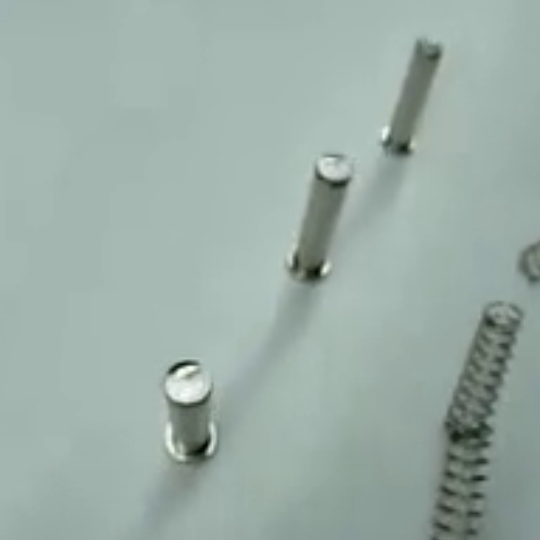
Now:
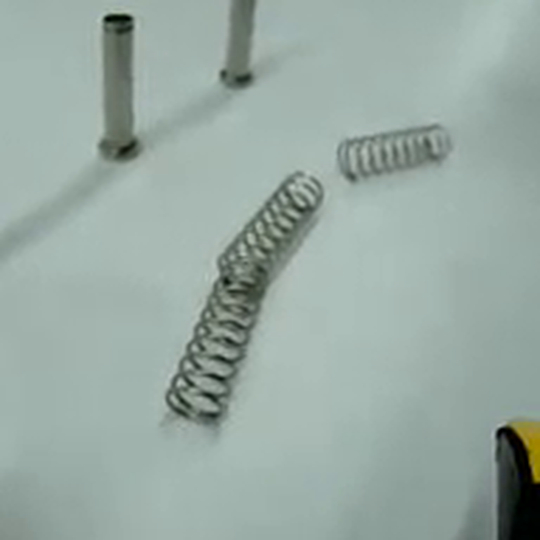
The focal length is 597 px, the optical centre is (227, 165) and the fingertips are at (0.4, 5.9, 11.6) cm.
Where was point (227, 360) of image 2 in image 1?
[468, 512]
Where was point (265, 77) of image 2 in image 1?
[419, 135]
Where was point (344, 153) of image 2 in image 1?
[527, 258]
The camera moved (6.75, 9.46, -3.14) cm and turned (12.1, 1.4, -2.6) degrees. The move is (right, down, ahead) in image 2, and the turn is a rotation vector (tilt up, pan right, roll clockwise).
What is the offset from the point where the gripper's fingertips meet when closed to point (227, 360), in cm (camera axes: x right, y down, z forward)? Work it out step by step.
In image 1: (468, 512)
Lens distortion: too large to triangulate
Estimated depth ~ 16.8 cm
Right of the camera ~ 0.0 cm
Down from the camera ~ 5.7 cm
Offset = (right, down, depth) - fingertips = (0.0, 5.7, 16.8) - (0.4, 5.9, 11.6) = (-0.4, -0.2, 5.2) cm
Would the fingertips close on that exact spot? no
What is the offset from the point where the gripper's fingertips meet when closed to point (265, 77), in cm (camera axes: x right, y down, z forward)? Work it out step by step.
In image 1: (419, 135)
Lens distortion: small
Without the rotation = (419, 135) rotated by (-12.1, -1.4, 2.6) degrees = (404, 270)
Shift in y = 270 - 77 = 193 px
Pixels from centre = 270 - 165 = 105 px
Depth = (focal length * move down - pixels from centre * move ahead) / shift = (597 * 9.46 - 105 * (-3.14)) / 193 = (5647.62 - (-329.7)) / 193 = 5977.32 / 193 = 31.0 cm
Right of the camera = (x - centre x) * depth / focal length = (265 - 227) * 31.0 / 597 = 2.0 cm
Down from the camera = (y - centre y) * depth / focal length = (77 - 165) * 31.0 / 597 = -4.6 cm
Offset = (right, down, depth) - fingertips = (2.0, -4.6, 31.0) - (0.4, 5.9, 11.6) = (1.6, -10.5, 19.4) cm
Would the fingertips close on that exact spot? no
